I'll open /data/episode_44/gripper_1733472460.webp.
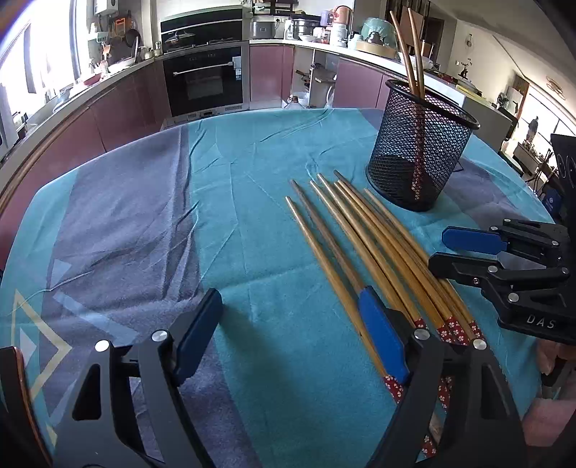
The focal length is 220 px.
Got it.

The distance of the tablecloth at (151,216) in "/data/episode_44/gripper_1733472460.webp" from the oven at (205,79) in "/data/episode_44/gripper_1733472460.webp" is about 218 cm.
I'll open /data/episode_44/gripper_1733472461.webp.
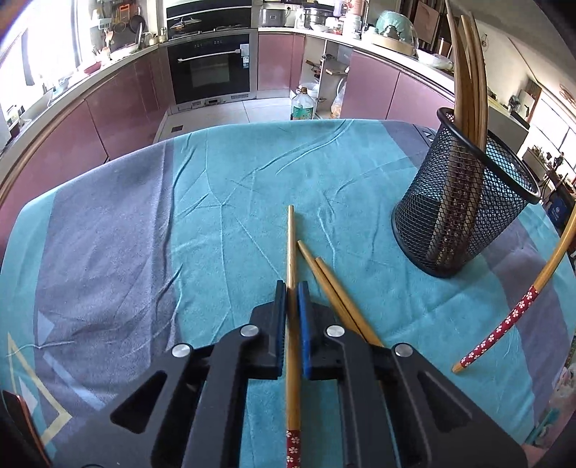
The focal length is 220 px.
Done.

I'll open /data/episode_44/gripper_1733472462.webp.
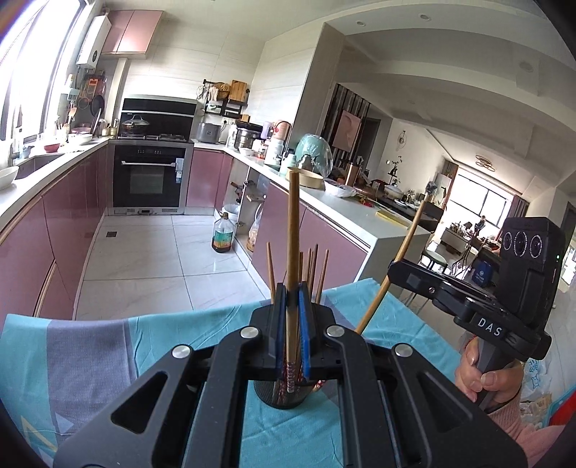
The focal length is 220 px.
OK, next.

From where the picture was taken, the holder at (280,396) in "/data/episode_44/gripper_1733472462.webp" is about 23 cm away.
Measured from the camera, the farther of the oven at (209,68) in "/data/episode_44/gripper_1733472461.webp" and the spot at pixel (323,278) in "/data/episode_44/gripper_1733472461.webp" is the oven at (209,68) in "/data/episode_44/gripper_1733472461.webp".
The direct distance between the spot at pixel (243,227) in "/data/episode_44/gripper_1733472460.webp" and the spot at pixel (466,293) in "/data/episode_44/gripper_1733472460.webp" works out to 18 cm.
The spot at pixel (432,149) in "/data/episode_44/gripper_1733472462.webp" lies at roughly 465 cm from the camera.
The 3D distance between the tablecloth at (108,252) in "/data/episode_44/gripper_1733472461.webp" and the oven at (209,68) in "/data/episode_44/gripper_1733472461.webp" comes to 215 cm.
